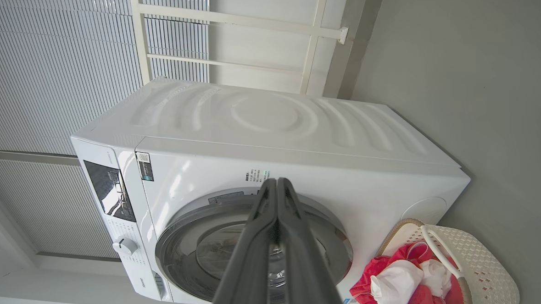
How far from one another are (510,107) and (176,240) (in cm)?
76.8

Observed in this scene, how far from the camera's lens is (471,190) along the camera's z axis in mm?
493

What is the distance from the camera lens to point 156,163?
0.443 m

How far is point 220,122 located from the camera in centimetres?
57.0

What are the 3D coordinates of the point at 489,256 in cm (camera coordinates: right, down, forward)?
(42.1, 20.0, 40.3)

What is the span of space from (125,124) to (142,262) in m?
0.380

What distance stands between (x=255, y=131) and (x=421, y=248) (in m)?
0.504

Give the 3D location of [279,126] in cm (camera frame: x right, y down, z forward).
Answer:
(2.1, -6.4, 58.2)

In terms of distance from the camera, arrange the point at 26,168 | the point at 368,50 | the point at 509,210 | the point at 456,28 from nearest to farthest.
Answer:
the point at 509,210, the point at 456,28, the point at 368,50, the point at 26,168

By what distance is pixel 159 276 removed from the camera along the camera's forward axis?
2.078 feet

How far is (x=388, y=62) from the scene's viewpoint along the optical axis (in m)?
0.912

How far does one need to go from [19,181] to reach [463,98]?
106.33 inches

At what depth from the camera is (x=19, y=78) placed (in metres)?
1.321

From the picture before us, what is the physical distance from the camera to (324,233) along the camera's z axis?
49.1cm

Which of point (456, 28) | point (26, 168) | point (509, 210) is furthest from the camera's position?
point (26, 168)

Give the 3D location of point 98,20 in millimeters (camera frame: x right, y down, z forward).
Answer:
(-938, -718, 1226)

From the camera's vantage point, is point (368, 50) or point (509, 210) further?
point (368, 50)

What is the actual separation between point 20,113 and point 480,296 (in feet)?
7.565

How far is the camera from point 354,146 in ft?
1.750

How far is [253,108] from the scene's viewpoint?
67.5cm

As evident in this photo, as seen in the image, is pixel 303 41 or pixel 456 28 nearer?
pixel 456 28

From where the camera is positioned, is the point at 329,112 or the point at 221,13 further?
the point at 221,13

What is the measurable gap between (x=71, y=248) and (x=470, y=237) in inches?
111.99
